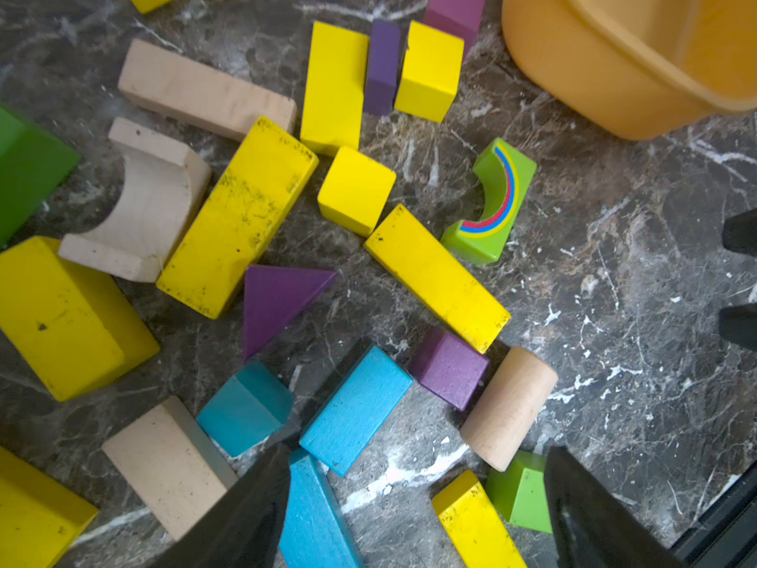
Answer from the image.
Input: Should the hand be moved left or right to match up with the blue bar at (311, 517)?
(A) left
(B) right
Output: (A)
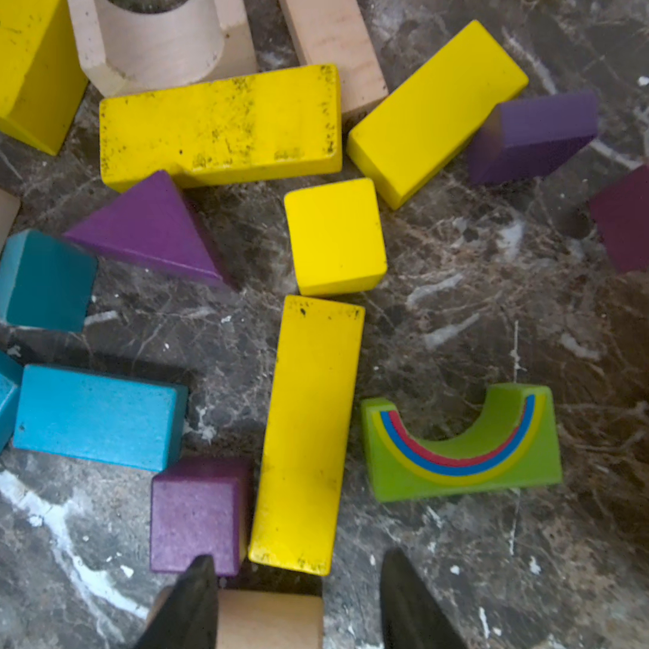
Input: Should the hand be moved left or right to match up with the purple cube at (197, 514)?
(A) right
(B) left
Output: (B)
